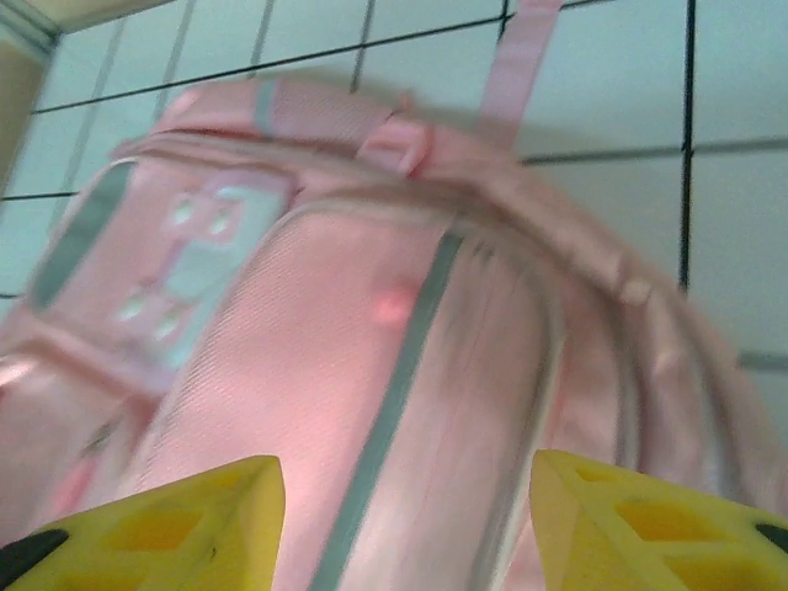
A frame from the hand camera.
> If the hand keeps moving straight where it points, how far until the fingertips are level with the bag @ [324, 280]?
13 cm
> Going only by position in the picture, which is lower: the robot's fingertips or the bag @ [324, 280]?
the robot's fingertips
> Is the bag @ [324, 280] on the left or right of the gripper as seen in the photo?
left
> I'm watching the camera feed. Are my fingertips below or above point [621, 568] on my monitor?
above
